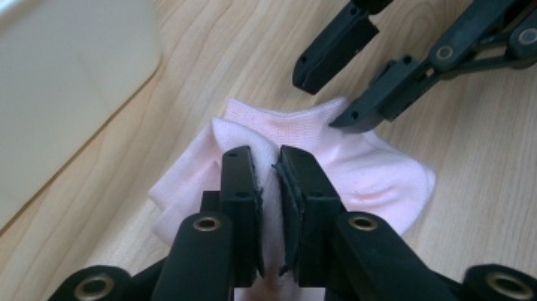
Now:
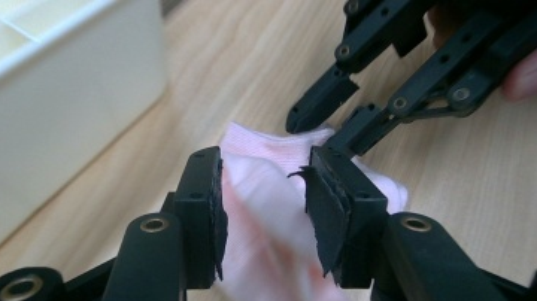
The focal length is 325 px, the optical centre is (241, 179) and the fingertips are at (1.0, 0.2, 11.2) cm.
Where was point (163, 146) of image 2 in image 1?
[160, 126]
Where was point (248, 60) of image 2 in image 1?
[249, 24]
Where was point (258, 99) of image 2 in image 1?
[263, 68]
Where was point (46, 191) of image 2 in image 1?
[37, 183]
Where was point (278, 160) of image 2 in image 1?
[286, 137]
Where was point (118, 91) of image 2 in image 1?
[104, 67]
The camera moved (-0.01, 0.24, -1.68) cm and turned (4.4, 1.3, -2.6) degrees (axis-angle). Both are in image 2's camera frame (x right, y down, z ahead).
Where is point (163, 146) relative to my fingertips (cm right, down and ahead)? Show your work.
Match in image 1: (160, 126)
Lens distortion: small
With the camera's turn undone = (160, 126) rotated by (-4.4, -1.3, 2.6) degrees = (155, 147)
Disparity in x = 155 - 163 = -8 px, too small to triangulate
Depth ≈ 18.5 cm
Right of the camera = (x - centre x) * depth / focal length = (163 - 241) * 18.5 / 325 = -4.4 cm
Down from the camera = (y - centre y) * depth / focal length = (146 - 179) * 18.5 / 325 = -1.9 cm
From the fingertips = (right, down, depth) - fingertips = (-4.4, -1.9, 18.5) - (1.0, 0.2, 11.2) = (-5.4, -2.1, 7.3) cm
Between the fingers? no
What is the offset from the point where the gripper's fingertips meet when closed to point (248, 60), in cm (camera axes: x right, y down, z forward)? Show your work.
Match in image 1: (249, 24)
Lens distortion: small
With the camera's turn undone = (249, 24) rotated by (-4.4, -1.3, 2.6) degrees = (248, 54)
Disparity in y = 54 - 60 = -6 px, too small to triangulate
Depth ≈ 22.1 cm
Right of the camera = (x - centre x) * depth / focal length = (248 - 241) * 22.1 / 325 = 0.5 cm
Down from the camera = (y - centre y) * depth / focal length = (60 - 179) * 22.1 / 325 = -8.1 cm
From the fingertips = (right, down, depth) - fingertips = (0.5, -8.1, 22.1) - (1.0, 0.2, 11.2) = (-0.5, -8.3, 10.9) cm
Between the fingers? no
